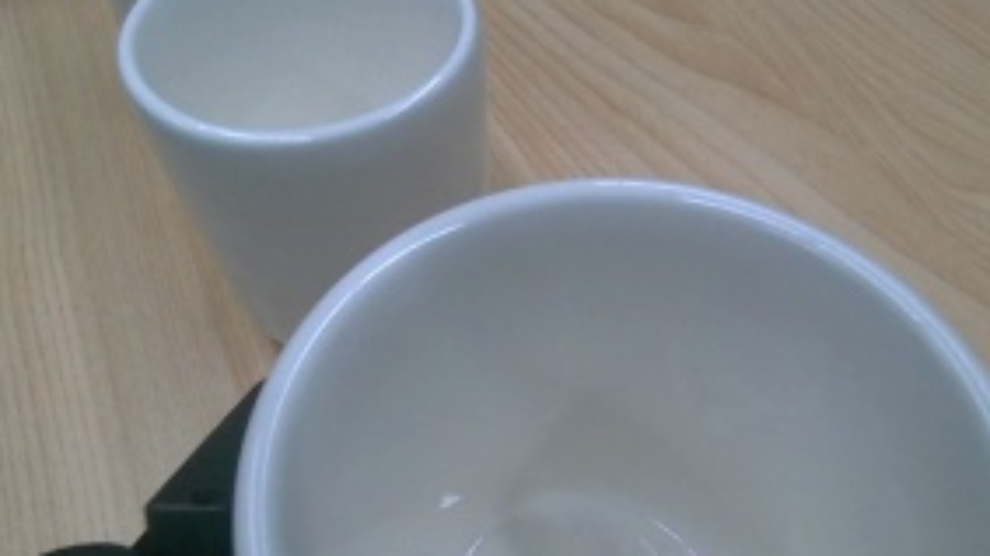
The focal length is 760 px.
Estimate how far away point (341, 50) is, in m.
0.158
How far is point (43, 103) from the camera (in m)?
0.223
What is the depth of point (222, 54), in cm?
14.7
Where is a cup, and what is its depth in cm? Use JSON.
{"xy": [299, 54], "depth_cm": 15.7}
